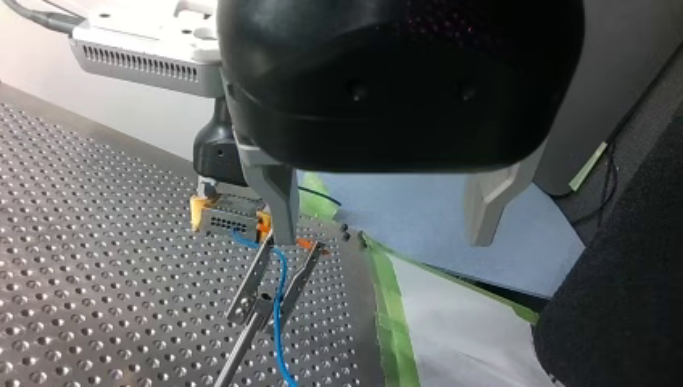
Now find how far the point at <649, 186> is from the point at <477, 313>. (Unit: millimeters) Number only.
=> 303
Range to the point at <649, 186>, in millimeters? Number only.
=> 698
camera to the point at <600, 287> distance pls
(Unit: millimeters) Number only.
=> 704
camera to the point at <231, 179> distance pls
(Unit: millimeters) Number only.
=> 364
